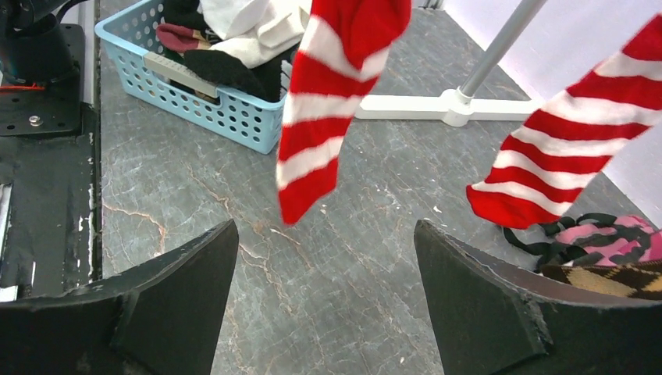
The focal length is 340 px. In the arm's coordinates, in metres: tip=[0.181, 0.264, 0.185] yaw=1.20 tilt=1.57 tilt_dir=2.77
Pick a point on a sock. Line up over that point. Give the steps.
Sock: pixel (555, 152)
Where the gripper would land: (275, 336)
Offset right in the picture ~ 0.157 m
Offset up in the picture ~ 0.080 m
Picture right, in the arm's axes = (cos(yaw), sin(yaw)) = (cos(1.20), sin(1.20)) = (0.362, 0.932)
Picture up, in the arm's axes = (-sin(yaw), cos(yaw)) = (-0.932, 0.362)
Move = offset right * picture right + offset up * picture up = 0.157 * (0.362, 0.932) + 0.080 * (-0.932, 0.362) = (-0.018, 0.175) m
New position = tip + move = (0.181, 0.264) + (-0.018, 0.175) = (0.163, 0.439) m
Distance to move = sqrt((-0.018)**2 + 0.175**2) = 0.176 m
Lined up before moving (within 0.02 m)? 0.176 >= 0.02, so no
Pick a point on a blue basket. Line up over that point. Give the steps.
Blue basket: pixel (244, 119)
Where the gripper would land: (275, 336)
Offset right in the picture ~ -0.061 m
Offset up in the picture ~ 0.202 m
Picture right, in the arm's axes = (cos(yaw), sin(yaw)) = (cos(1.20), sin(1.20)) = (0.362, 0.932)
Picture up, in the arm's axes = (-sin(yaw), cos(yaw)) = (-0.932, 0.362)
Move = offset right * picture right + offset up * picture up = -0.061 * (0.362, 0.932) + 0.202 * (-0.932, 0.362) = (-0.210, 0.016) m
New position = tip + move = (0.181, 0.264) + (-0.210, 0.016) = (-0.029, 0.280) m
Distance to move = sqrt((-0.210)**2 + 0.016**2) = 0.211 m
Lined up before moving (within 0.02 m)? 0.211 >= 0.02, so no
